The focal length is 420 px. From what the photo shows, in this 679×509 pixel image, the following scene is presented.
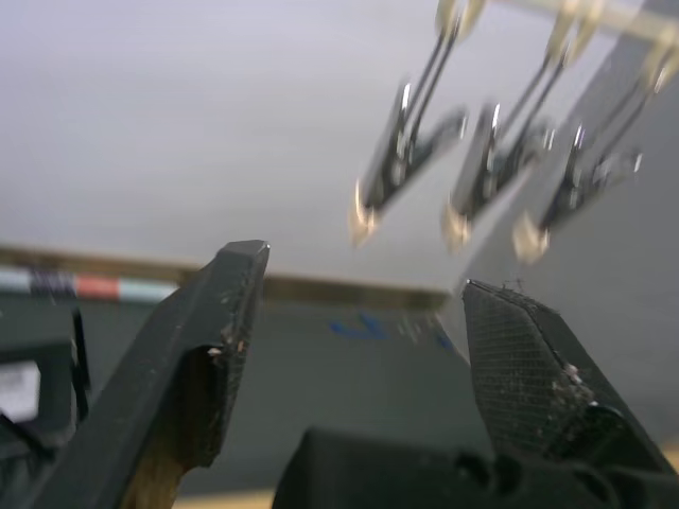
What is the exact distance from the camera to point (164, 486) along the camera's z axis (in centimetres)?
6.7

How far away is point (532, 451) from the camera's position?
0.232 feet

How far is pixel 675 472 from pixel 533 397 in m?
0.020

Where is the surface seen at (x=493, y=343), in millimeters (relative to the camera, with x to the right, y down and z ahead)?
(34, 18, 89)

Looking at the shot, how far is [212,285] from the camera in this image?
7.4 centimetres

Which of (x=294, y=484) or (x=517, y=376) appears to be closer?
(x=294, y=484)

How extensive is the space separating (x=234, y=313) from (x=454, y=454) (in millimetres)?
38

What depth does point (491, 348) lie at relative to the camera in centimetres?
8.9

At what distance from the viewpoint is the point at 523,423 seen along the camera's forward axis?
0.074m

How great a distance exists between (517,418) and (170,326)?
2.46 inches

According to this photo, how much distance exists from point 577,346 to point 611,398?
0.43 inches

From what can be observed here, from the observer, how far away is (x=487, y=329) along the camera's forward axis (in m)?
0.093

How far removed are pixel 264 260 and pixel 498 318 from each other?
0.168ft

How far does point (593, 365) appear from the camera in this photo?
0.068m

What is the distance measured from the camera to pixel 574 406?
0.064 m

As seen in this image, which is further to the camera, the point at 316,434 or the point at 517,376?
the point at 517,376

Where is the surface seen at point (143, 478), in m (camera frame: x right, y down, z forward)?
(-0.028, 0.033, 0.061)

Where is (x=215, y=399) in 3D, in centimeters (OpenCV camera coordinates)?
(-1.9, 2.3, 6.7)

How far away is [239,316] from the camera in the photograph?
0.226 ft

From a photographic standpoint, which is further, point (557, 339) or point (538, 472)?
point (557, 339)
